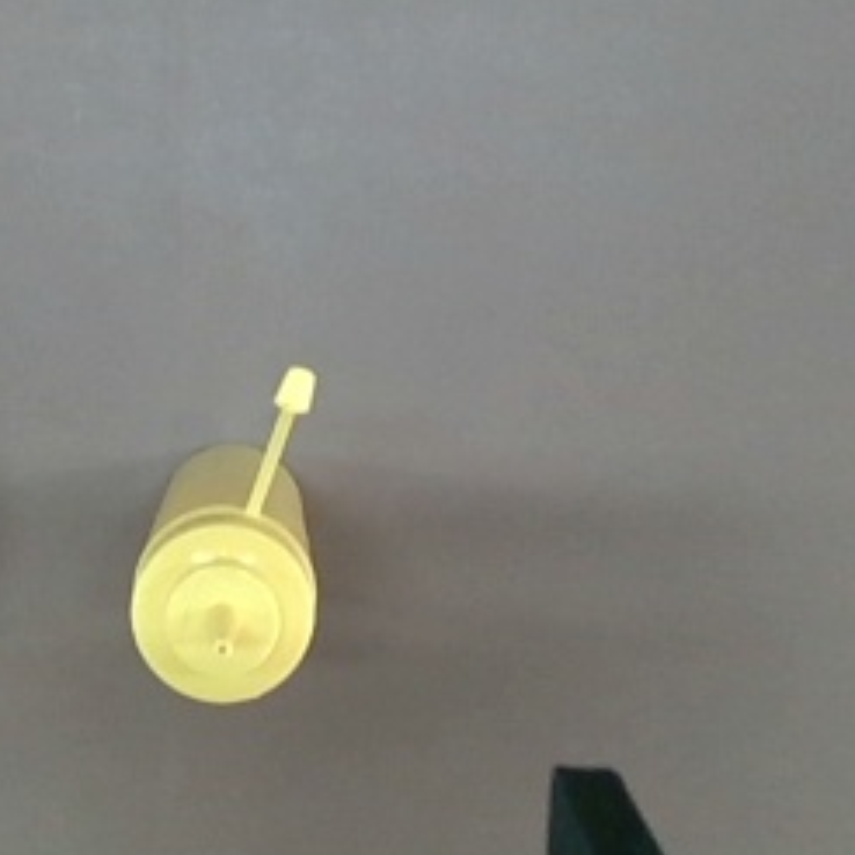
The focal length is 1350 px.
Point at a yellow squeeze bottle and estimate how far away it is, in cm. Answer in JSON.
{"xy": [227, 582], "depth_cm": 43.9}
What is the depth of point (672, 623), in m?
0.609
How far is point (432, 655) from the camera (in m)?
0.612
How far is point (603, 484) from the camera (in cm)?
60.6
